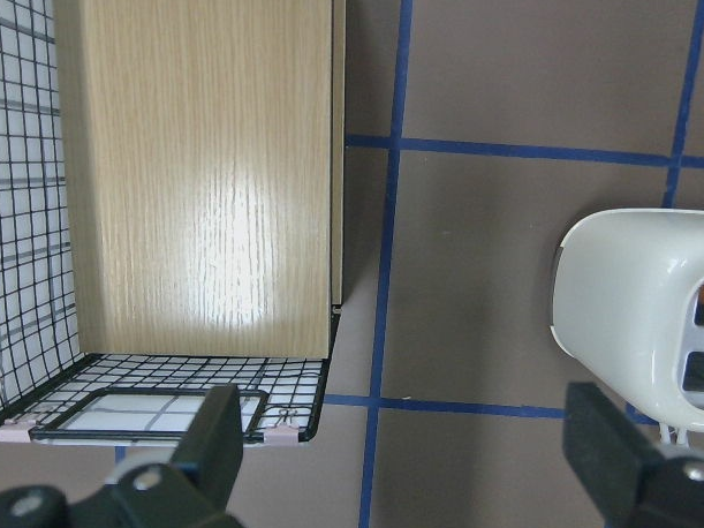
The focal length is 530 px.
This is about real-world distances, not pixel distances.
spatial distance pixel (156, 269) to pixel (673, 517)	40 cm.
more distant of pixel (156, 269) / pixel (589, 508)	Pixel (589, 508).
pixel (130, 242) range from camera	42 cm.
